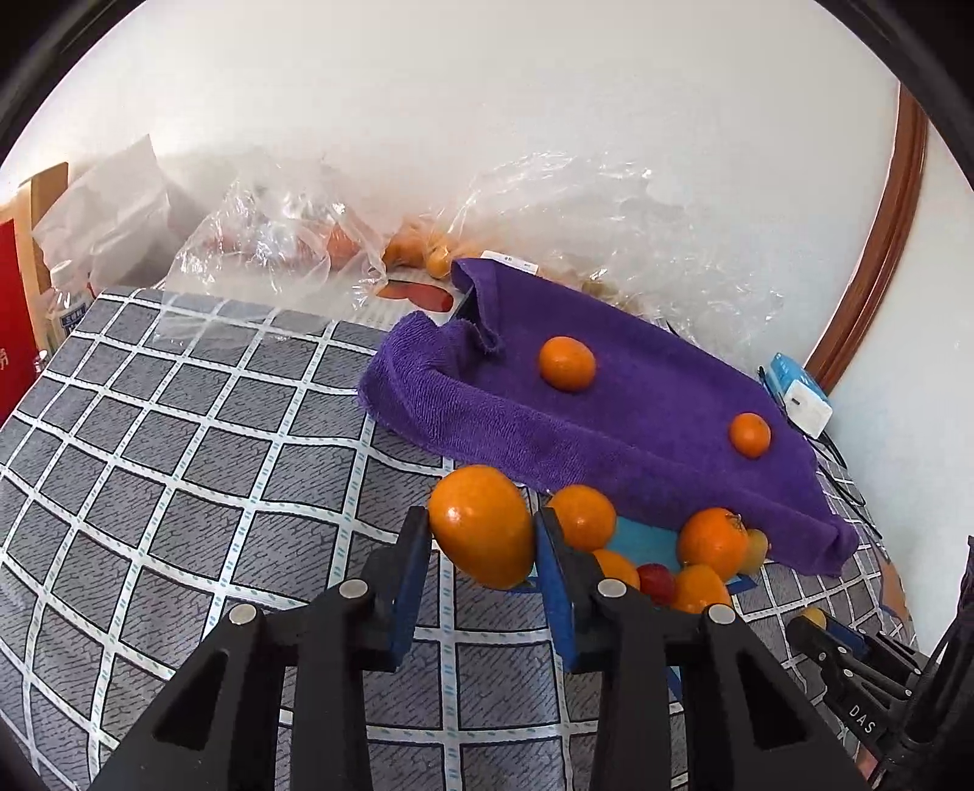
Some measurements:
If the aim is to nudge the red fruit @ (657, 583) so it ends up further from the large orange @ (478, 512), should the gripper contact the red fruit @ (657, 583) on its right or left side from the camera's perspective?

left

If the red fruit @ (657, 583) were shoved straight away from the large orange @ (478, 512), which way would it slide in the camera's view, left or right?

right

